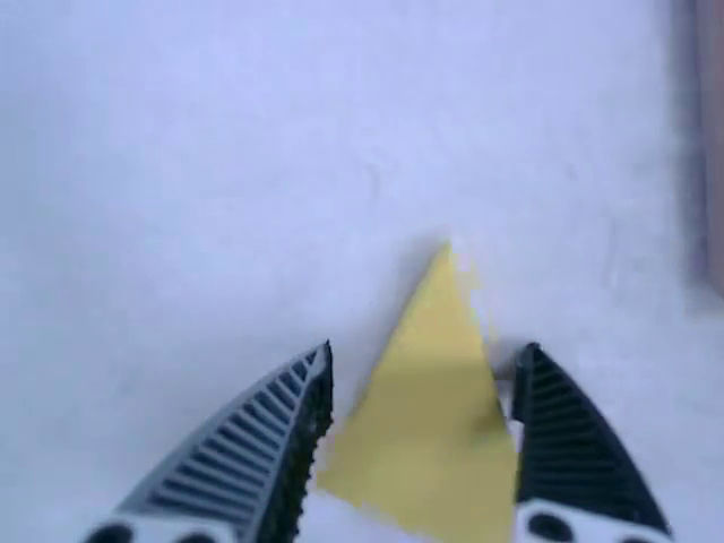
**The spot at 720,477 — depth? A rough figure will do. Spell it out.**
One hundred twenty-seven millimetres

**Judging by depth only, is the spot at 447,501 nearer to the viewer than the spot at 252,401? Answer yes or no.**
No

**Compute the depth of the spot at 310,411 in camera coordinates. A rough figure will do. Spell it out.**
One hundred seven millimetres

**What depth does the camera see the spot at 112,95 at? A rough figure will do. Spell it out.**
One hundred thirteen millimetres

